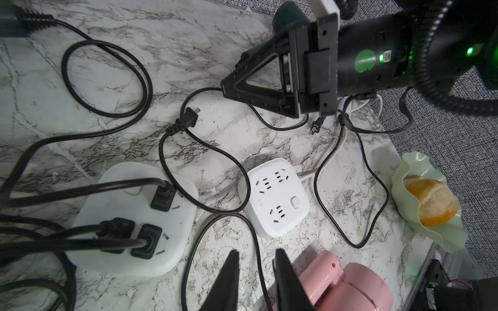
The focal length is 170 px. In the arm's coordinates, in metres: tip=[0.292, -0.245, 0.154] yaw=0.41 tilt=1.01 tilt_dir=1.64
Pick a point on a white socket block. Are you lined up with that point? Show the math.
White socket block: at (277, 207)
Where the gripper would land, going straight down: (254, 257)
Error right in the picture ≈ 0.093 m
Error up in the picture ≈ 0.051 m
Picture right, in the arm's axes = (cos(yaw), sin(yaw)) = (cos(0.41), sin(0.41)) = (0.917, 0.399)
Picture up, in the arm's axes = (-sin(yaw), cos(yaw)) = (-0.399, 0.917)
Move = error right × picture right + error up × picture up = 0.093 × (0.917, 0.399) + 0.051 × (-0.399, 0.917) = (0.065, 0.084) m
New position = tip + move = (0.292, -0.245) + (0.065, 0.084) = (0.357, -0.161) m
Length of the move = √(0.065² + 0.084²) = 0.106 m
Lined up (within 0.02 m)? 0.106 ≥ 0.02, so no
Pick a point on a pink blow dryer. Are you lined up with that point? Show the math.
Pink blow dryer: at (358, 290)
Where the gripper would land, going straight down: (254, 257)
Error right in the picture ≈ 0.197 m
Error up in the picture ≈ -0.043 m
Picture right, in the arm's axes = (cos(yaw), sin(yaw)) = (cos(0.41), sin(0.41)) = (0.917, 0.399)
Picture up, in the arm's axes = (-sin(yaw), cos(yaw)) = (-0.399, 0.917)
Move = error right × picture right + error up × picture up = 0.197 × (0.917, 0.399) + (-0.043) × (-0.399, 0.917) = (0.198, 0.039) m
New position = tip + move = (0.292, -0.245) + (0.198, 0.039) = (0.490, -0.206) m
Length of the move = √(0.198² + 0.039²) = 0.202 m
Lined up (within 0.02 m)? 0.202 ≥ 0.02, so no
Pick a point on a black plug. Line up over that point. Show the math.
Black plug: at (187, 121)
Where the gripper would land, going straight down: (254, 257)
Error right in the picture ≈ -0.041 m
Error up in the picture ≈ 0.152 m
Picture right, in the arm's axes = (cos(yaw), sin(yaw)) = (cos(0.41), sin(0.41)) = (0.917, 0.399)
Picture up, in the arm's axes = (-sin(yaw), cos(yaw)) = (-0.399, 0.917)
Move = error right × picture right + error up × picture up = -0.041 × (0.917, 0.399) + 0.152 × (-0.399, 0.917) = (-0.098, 0.123) m
New position = tip + move = (0.292, -0.245) + (-0.098, 0.123) = (0.194, -0.122) m
Length of the move = √((-0.098)² + 0.123²) = 0.157 m
Lined up to begin with (within 0.02 m)? 0.157 ≥ 0.02, so no
